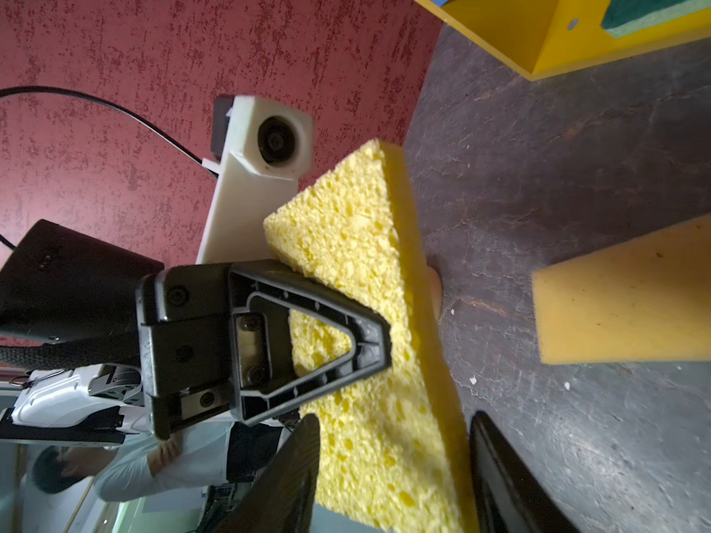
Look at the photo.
Q: Is the smooth pale yellow foam block @ column 657, row 298 closer to the image's right edge than to its left edge?
A: yes
Q: Printing this photo line by line beginning at the top, would the smooth pale yellow foam block @ column 657, row 298 start printing later than the green sponge?
A: yes
Q: If this photo were printed mirror-reversed across a two-page spread, which page would the green sponge be on, left or right?
A: left
Q: Pushing it away from the image centre, which direction does the green sponge go: left or right?
A: right
Q: Calling sorted(objects, key=lambda o: o.y) on pixel coordinates with y pointing down, which is last, the smooth pale yellow foam block @ column 657, row 298 or the green sponge?
A: the smooth pale yellow foam block
